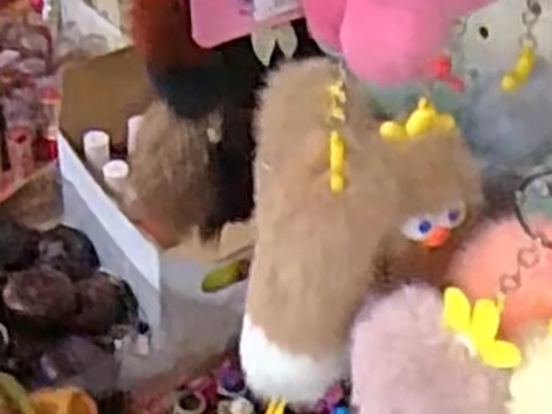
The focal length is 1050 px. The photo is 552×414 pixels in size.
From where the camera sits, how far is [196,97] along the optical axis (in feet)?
1.518

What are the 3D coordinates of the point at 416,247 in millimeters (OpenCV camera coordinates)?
(56, 16, 424)

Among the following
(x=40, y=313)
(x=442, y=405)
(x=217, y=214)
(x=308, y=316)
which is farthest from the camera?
(x=40, y=313)

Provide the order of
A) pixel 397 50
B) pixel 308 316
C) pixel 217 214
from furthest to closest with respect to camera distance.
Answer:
1. pixel 217 214
2. pixel 308 316
3. pixel 397 50

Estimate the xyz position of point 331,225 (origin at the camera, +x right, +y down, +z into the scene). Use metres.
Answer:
(0.019, 0.006, 0.370)

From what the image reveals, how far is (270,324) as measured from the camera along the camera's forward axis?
0.403 meters

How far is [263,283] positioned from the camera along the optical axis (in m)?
0.398

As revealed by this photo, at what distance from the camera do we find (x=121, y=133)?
27.96 inches

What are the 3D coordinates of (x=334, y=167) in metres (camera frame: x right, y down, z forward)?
(0.021, -0.014, 0.376)

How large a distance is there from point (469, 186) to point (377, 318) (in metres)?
0.080

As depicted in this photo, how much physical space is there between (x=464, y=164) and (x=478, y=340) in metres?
0.086

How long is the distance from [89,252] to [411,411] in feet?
1.224

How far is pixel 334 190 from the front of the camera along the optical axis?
1.230ft

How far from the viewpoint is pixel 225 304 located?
66.1cm

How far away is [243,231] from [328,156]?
7.68 inches

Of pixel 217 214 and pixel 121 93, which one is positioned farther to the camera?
pixel 121 93

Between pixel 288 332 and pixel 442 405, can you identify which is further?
pixel 288 332

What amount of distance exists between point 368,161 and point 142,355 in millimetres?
297

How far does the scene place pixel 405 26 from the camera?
21.0 centimetres

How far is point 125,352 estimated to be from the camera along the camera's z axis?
0.638m

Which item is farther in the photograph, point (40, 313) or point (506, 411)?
point (40, 313)

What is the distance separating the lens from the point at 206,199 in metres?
0.517

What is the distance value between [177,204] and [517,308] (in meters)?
0.179
